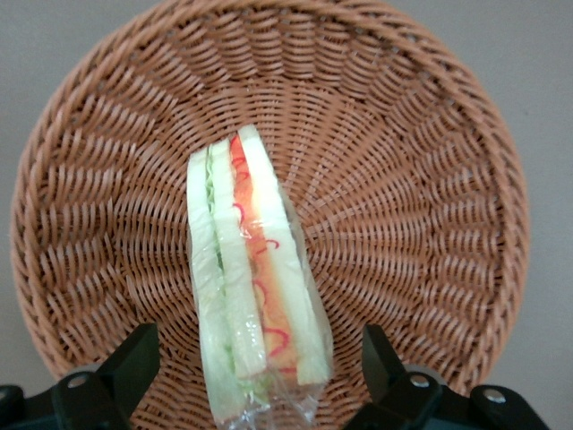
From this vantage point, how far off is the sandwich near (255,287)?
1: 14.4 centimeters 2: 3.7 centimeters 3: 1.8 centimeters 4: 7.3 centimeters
1
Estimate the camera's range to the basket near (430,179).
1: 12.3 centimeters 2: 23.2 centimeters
2
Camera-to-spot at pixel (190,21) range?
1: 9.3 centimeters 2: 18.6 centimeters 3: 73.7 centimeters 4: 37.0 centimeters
2
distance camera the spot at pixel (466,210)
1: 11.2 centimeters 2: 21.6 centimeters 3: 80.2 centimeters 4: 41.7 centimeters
2
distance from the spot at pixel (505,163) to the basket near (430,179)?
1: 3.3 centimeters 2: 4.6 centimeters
2
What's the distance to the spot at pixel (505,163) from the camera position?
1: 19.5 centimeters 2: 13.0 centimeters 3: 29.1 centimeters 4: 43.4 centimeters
1
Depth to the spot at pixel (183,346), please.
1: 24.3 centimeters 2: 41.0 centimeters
1
